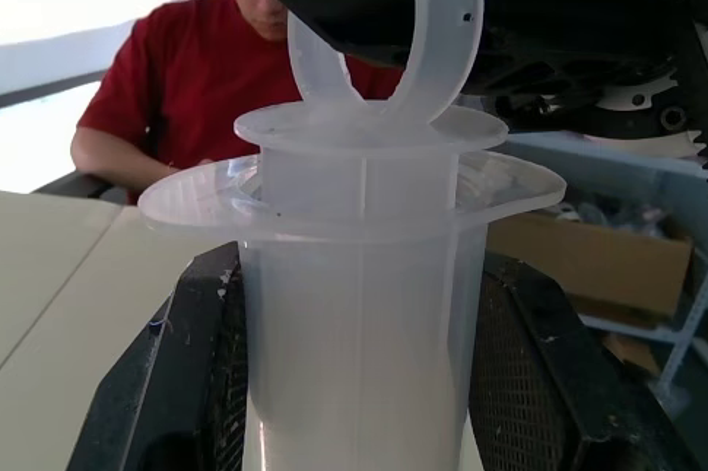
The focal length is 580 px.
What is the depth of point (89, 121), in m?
0.97
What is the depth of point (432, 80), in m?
0.07
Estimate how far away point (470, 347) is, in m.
0.09
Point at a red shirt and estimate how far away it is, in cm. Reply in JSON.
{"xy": [191, 67], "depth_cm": 95.9}
